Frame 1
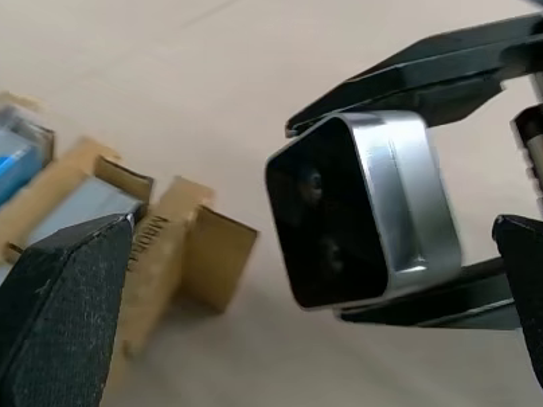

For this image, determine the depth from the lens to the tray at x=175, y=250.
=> I'd say 0.195m.
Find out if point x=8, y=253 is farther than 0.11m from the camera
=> yep
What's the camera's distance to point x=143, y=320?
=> 0.182m from the camera.
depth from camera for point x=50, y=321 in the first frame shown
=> I'd estimate 0.066m.
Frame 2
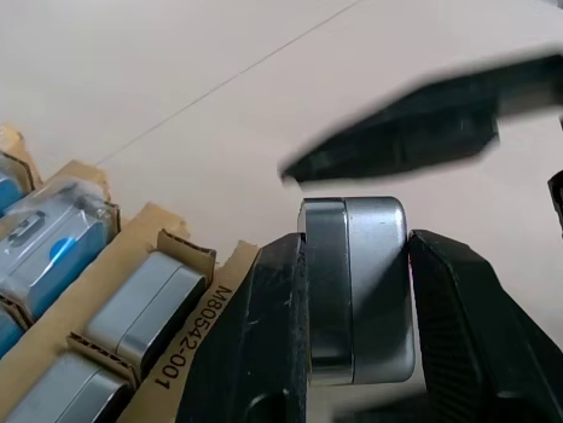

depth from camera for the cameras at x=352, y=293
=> It's about 0.098m away.
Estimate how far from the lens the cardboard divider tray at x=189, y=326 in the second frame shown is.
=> 0.177m or so.
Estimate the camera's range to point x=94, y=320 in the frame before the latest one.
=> The camera is 0.081m from point x=94, y=320 in the frame before the latest one.
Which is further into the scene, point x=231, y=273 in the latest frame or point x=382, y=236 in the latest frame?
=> Point x=231, y=273 in the latest frame is the more distant one.
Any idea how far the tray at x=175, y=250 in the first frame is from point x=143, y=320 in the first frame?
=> Straight line: 0.028m.
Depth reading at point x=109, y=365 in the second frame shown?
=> Its depth is about 0.158m.
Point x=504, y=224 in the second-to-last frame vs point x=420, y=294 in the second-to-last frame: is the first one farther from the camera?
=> nope
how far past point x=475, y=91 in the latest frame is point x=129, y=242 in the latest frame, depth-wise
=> It's 0.080m deeper.
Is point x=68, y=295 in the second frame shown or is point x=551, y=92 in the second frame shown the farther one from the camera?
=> Point x=68, y=295 in the second frame shown is further.
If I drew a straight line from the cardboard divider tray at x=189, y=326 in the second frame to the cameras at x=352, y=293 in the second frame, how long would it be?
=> Around 0.095m, point to point.
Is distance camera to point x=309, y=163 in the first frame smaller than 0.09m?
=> nope
